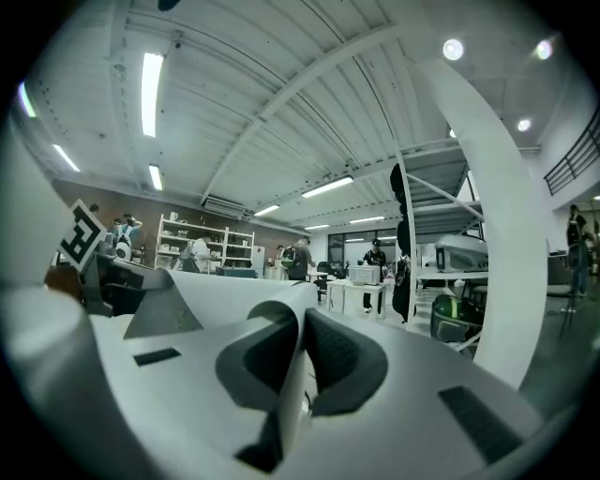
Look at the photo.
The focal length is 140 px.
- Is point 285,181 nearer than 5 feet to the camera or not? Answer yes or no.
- No
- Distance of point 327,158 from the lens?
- 7.7 feet
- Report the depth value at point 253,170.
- 9.0 feet
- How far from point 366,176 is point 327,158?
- 2.7 feet
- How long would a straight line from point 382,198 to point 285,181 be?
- 8.9 feet
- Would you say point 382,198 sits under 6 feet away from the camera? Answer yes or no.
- No
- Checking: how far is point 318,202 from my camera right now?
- 14.1 feet
